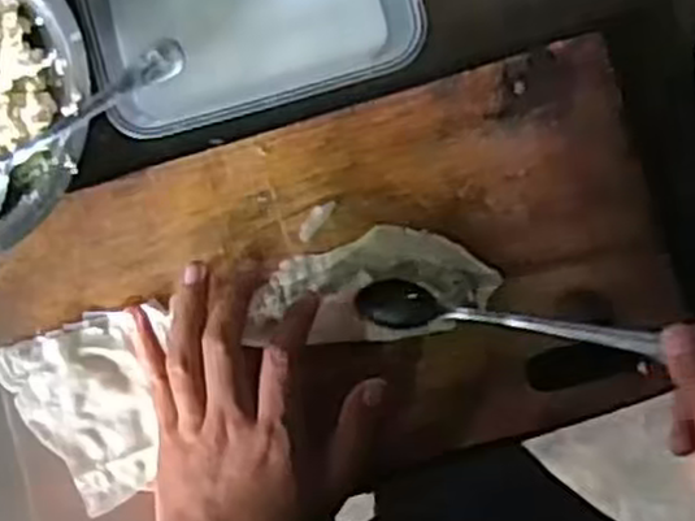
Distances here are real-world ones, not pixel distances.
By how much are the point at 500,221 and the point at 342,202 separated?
0.275 ft

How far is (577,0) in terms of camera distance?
557 millimetres

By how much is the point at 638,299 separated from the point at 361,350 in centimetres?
14.4

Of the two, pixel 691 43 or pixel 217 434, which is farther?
pixel 691 43

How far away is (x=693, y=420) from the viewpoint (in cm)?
43.4

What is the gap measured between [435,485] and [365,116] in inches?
7.79

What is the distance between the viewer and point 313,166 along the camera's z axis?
1.739ft

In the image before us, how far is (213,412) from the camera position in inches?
18.61

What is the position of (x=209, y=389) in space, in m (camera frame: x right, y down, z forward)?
(-0.068, 0.064, 0.472)

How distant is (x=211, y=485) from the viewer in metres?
0.473

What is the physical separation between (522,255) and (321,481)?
6.37 inches

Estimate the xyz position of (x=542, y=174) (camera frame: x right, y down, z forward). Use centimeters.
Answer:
(9.9, -4.4, 54.5)

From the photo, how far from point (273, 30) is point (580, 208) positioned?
0.191m

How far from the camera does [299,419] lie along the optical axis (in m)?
0.496

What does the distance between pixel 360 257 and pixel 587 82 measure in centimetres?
14.8

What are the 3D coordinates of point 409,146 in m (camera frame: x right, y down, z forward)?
(0.031, -0.061, 0.538)

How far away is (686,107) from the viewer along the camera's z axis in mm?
547

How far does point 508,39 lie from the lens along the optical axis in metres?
0.554

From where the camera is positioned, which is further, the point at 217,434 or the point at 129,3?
the point at 129,3

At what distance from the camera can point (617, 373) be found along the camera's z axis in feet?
1.781

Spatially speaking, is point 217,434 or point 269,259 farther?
point 269,259
